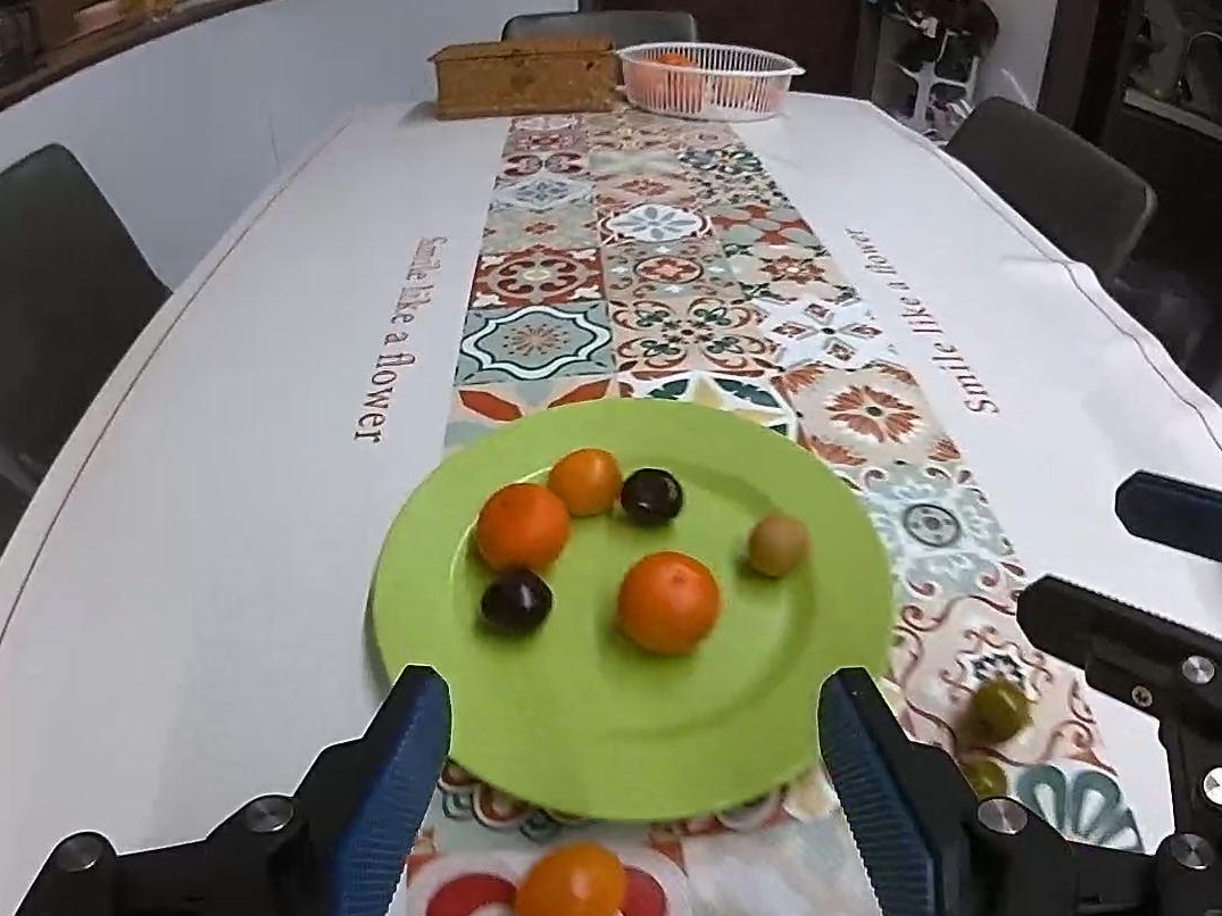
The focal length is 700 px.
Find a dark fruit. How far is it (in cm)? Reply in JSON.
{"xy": [518, 597], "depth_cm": 27.1}
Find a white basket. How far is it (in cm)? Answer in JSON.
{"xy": [733, 83], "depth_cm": 84.5}
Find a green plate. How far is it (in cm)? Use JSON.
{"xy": [570, 719], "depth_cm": 25.5}
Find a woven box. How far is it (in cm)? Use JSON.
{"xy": [550, 73], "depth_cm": 83.4}
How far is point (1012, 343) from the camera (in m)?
0.47
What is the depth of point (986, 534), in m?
0.33
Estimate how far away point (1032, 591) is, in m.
0.13
